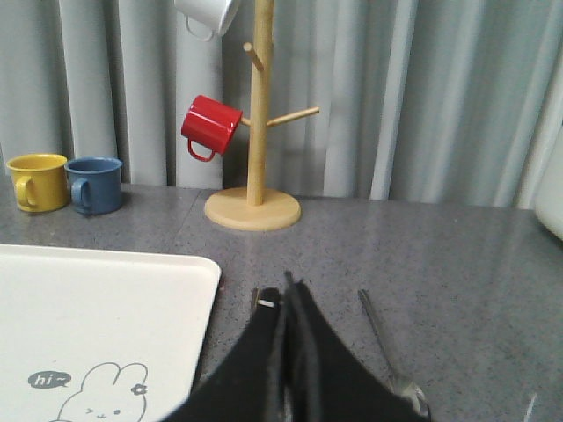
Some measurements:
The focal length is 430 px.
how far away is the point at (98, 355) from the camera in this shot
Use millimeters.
368 mm
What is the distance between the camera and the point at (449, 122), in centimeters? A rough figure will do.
71 cm
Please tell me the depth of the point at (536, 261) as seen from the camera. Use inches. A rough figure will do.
23 in
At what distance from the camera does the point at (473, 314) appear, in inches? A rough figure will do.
18 in
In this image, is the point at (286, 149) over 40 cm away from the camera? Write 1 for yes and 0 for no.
1
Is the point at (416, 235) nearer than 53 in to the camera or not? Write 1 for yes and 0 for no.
1
